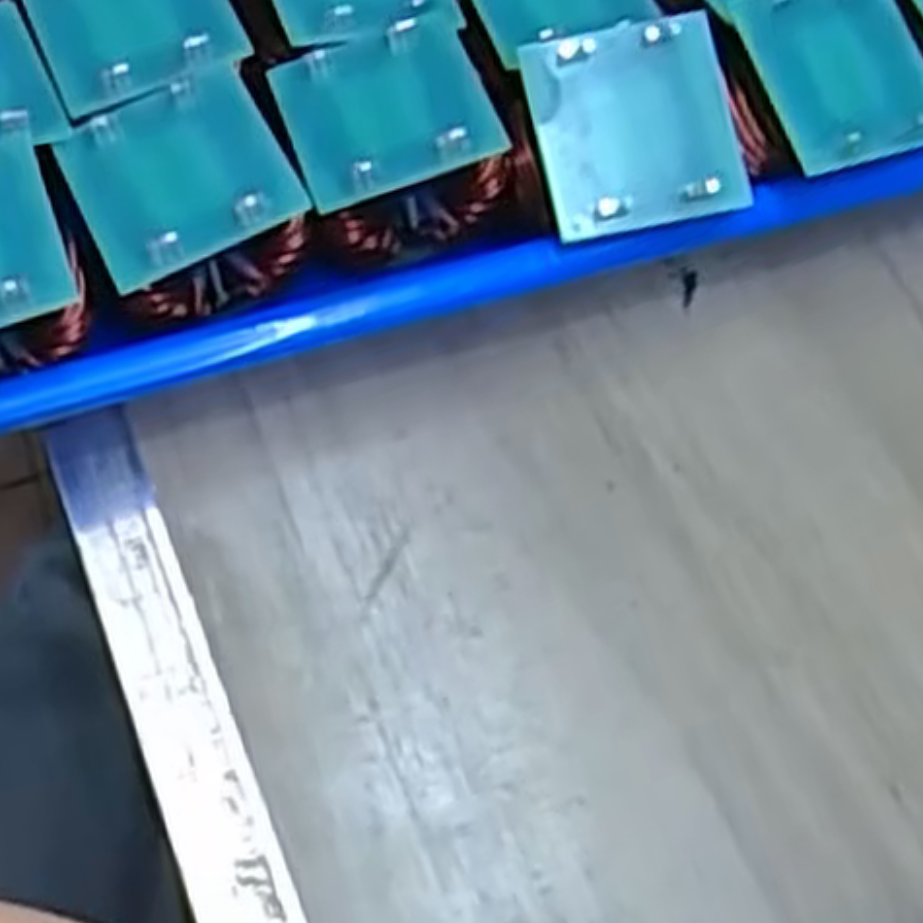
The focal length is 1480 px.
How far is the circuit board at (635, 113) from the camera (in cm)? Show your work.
Edges: (613, 25), (658, 227)
Physical span ≈ 4.7 cm
Span in the image = √((658 - 613)² + (227 - 25)²) = 207 px
Distance from the camera = focal length × physical span / span in the image = 1480 × 4.7 / 207 = 33.6 cm
